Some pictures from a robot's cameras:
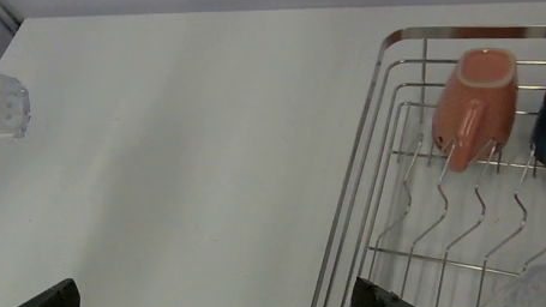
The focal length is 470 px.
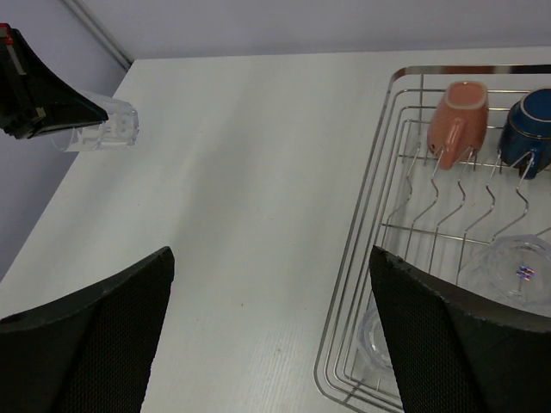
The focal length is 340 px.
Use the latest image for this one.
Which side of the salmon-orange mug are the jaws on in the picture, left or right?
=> Left
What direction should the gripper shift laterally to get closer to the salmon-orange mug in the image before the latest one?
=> Right
